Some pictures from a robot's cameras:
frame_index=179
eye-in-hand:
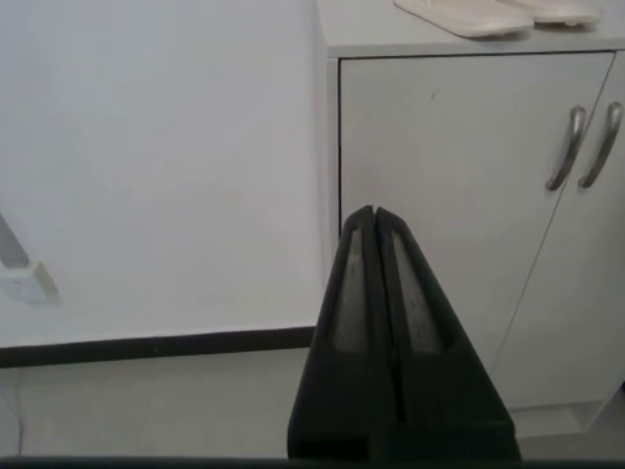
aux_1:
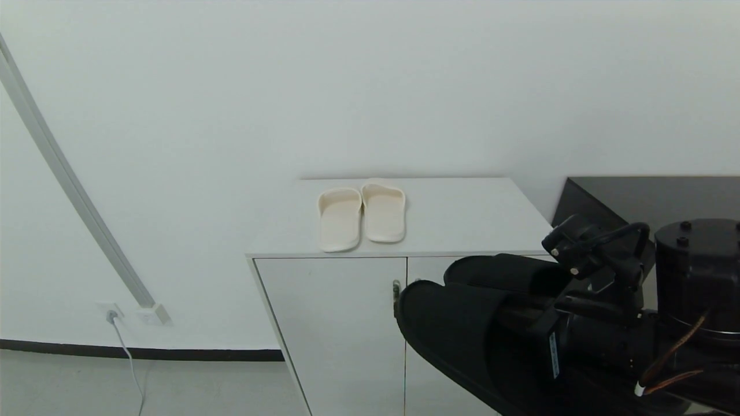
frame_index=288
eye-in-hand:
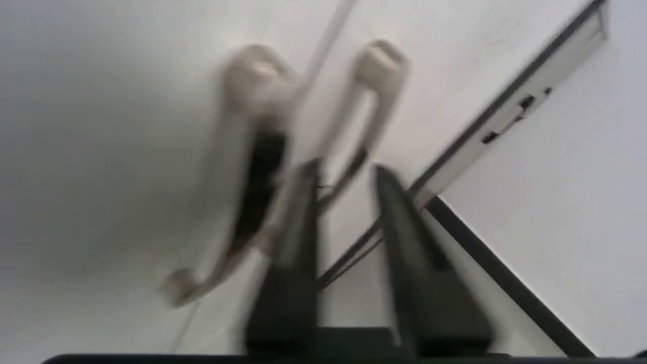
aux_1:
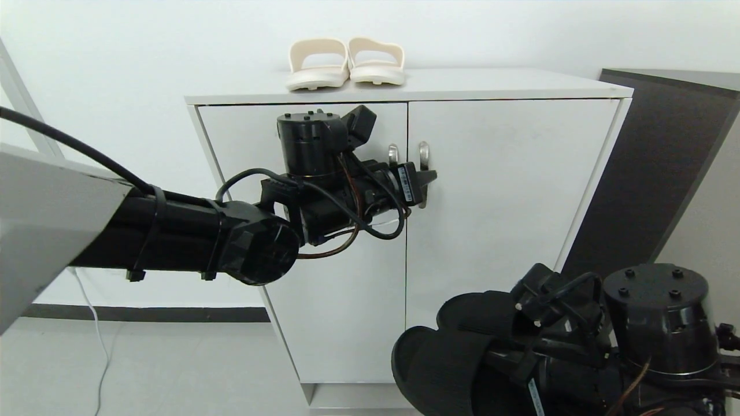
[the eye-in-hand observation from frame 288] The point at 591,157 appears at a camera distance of 0.802 m.
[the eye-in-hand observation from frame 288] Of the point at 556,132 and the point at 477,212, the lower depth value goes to the point at 556,132.
